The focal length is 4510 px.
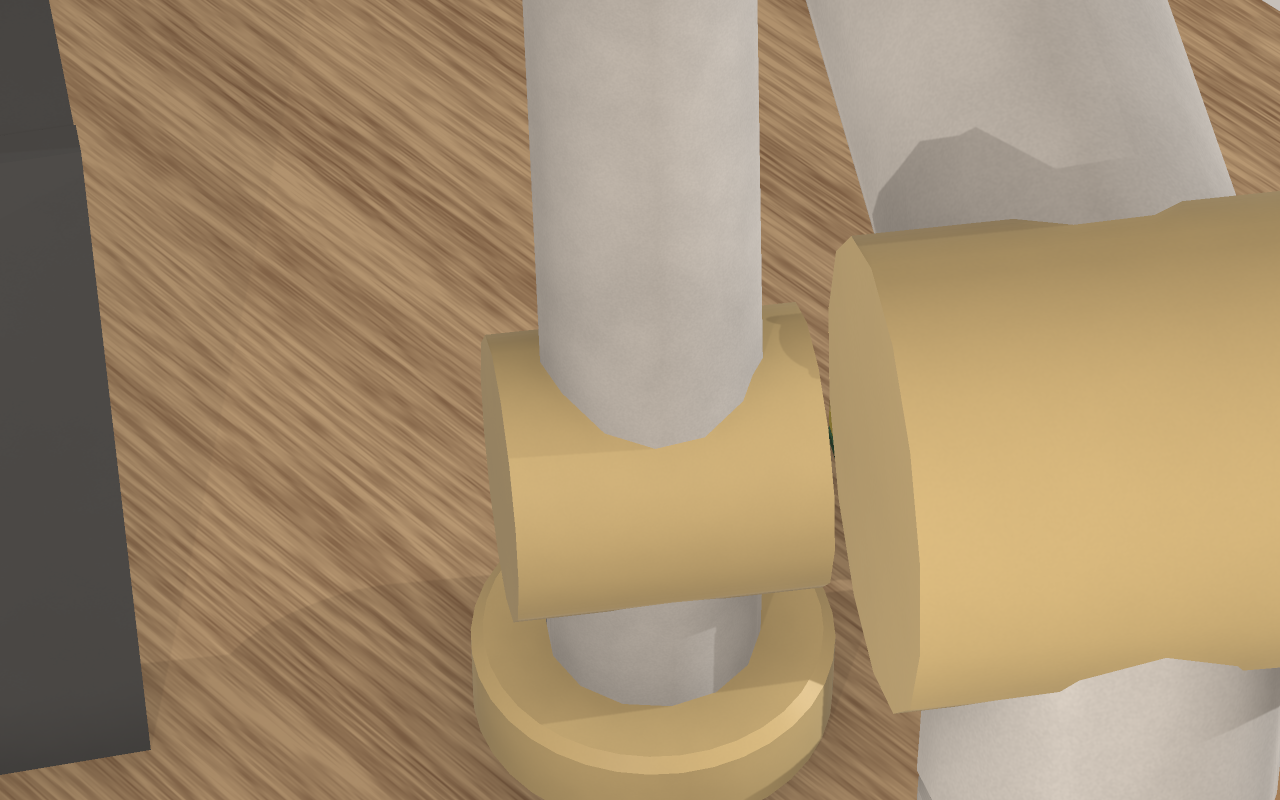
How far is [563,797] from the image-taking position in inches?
56.98

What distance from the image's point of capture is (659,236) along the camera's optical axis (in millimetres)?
1323

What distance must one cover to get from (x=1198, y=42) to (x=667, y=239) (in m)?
0.452

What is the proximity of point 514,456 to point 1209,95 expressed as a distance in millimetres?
440

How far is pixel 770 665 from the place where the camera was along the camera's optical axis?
1.454 meters

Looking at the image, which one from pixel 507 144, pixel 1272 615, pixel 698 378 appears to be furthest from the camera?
pixel 507 144

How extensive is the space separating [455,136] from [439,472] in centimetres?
17.2

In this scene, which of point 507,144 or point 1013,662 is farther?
point 507,144

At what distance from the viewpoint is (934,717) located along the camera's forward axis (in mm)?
862

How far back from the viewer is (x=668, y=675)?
4.694ft

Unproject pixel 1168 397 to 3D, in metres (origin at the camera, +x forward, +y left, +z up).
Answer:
(0.807, -0.095, 0.000)

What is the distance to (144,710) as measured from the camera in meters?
1.459

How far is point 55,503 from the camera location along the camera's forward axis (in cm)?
138.2

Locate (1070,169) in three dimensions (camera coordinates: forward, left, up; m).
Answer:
(0.844, -0.081, 0.043)

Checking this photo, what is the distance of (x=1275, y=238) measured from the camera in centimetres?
82.6

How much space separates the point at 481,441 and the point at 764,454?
0.222 m

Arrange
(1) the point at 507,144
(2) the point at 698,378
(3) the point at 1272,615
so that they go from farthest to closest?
1. (1) the point at 507,144
2. (2) the point at 698,378
3. (3) the point at 1272,615

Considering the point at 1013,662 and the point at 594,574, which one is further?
the point at 594,574

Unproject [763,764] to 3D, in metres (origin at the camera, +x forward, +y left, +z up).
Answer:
(1.442, -0.040, -0.117)

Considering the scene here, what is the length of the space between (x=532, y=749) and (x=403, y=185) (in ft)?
0.972

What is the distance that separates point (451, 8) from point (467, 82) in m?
0.043

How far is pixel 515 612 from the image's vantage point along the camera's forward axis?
1.397 metres

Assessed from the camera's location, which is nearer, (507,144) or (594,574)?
(594,574)
